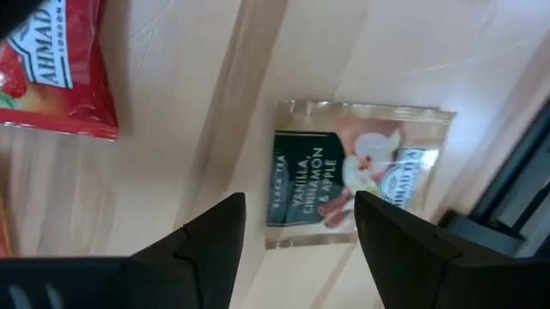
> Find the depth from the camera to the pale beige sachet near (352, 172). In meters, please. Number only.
0.122
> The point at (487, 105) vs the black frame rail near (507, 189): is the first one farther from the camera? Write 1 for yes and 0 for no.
0
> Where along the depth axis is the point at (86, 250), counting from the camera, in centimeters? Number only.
11.1
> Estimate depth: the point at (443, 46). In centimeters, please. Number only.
10.7
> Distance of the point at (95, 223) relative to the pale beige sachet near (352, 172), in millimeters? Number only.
106
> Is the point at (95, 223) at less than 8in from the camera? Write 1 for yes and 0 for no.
1
